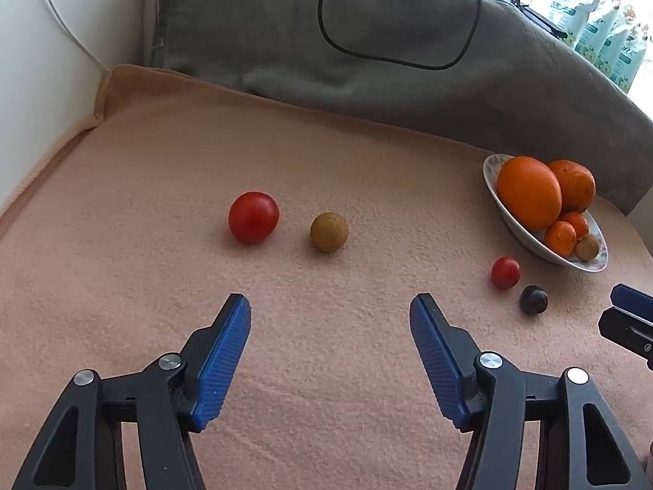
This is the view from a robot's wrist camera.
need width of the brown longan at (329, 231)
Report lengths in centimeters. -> 2.5 cm
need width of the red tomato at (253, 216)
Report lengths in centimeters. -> 3.5 cm
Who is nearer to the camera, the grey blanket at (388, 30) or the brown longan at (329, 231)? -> the brown longan
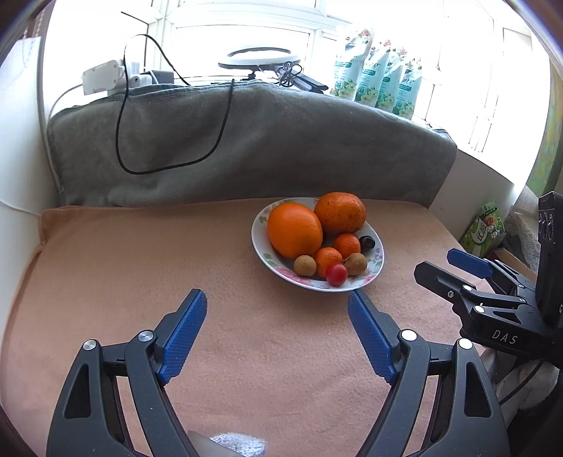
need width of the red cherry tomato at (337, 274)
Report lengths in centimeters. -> 2.5 cm
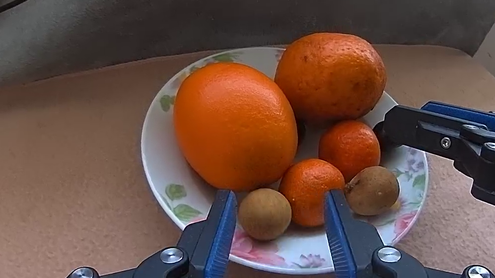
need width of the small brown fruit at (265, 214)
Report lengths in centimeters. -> 2.6 cm
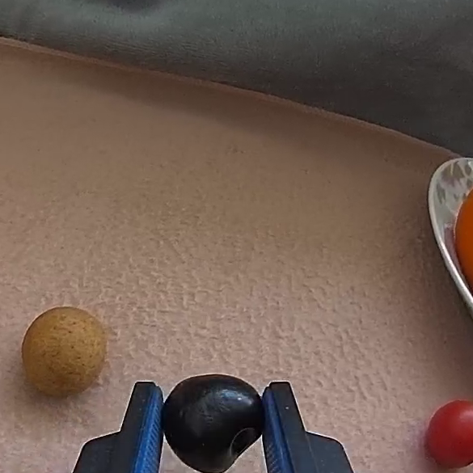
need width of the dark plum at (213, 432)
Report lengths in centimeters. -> 2.4 cm
